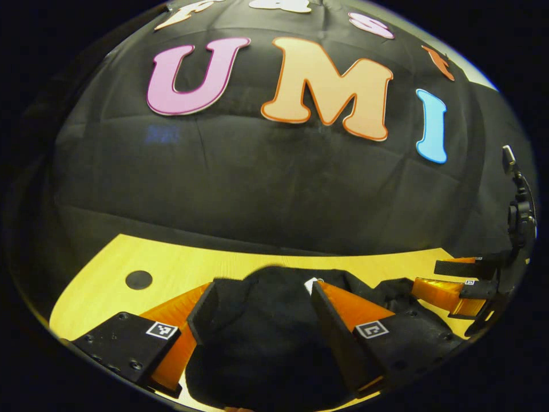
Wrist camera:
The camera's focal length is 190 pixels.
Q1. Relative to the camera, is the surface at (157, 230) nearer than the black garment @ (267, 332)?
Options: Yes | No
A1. No

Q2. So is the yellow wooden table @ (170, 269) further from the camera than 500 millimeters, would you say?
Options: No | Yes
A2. No

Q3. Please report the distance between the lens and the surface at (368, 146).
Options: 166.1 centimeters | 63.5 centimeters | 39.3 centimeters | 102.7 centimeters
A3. 39.3 centimeters

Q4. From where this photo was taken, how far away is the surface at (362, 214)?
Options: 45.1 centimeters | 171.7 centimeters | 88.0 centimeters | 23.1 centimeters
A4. 45.1 centimeters

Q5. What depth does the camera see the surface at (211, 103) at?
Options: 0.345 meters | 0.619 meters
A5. 0.345 meters

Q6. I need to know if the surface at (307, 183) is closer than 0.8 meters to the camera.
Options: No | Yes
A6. Yes

